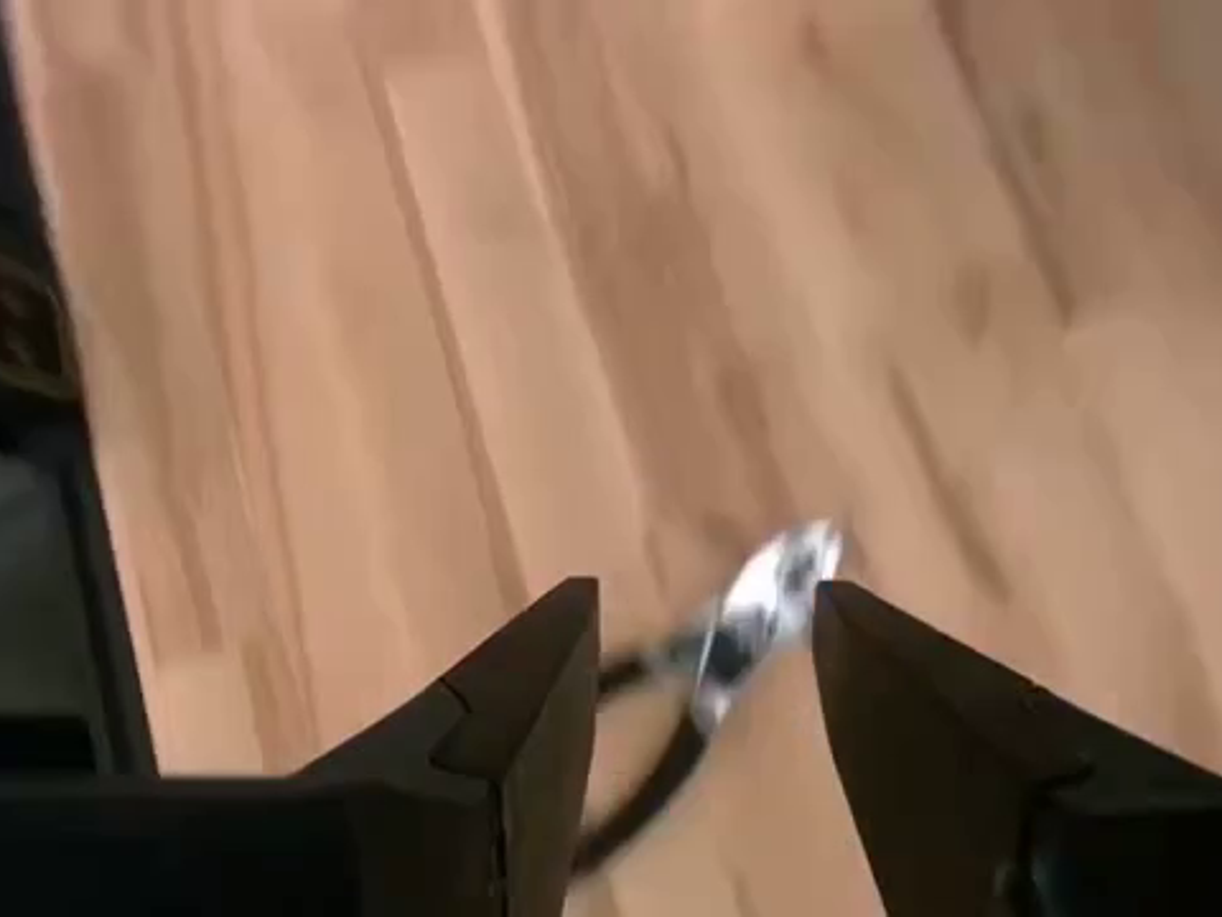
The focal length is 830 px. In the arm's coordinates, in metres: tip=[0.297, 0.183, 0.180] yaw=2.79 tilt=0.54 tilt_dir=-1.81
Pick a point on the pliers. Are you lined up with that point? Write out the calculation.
Pliers: pixel (719, 666)
Going straight down, the gripper lands at: (699, 604)
Offset right in the image ≈ 0.007 m
Offset up in the image ≈ -0.021 m
Image right, in the arm's axes = (cos(yaw), sin(yaw)) = (cos(2.79), sin(2.79)) = (-0.939, 0.344)
Image up, in the arm's axes = (-sin(yaw), cos(yaw)) = (-0.344, -0.939)
Move = offset right × image right + offset up × image up = 0.007 × (-0.939, 0.344) + (-0.021) × (-0.344, -0.939) = (0.001, 0.022) m
New position = tip + move = (0.297, 0.183) + (0.001, 0.022) = (0.298, 0.205) m
Length of the move = √(0.001² + 0.022²) = 0.022 m
Lined up (within 0.02 m)? 0.022 ≥ 0.02, so no
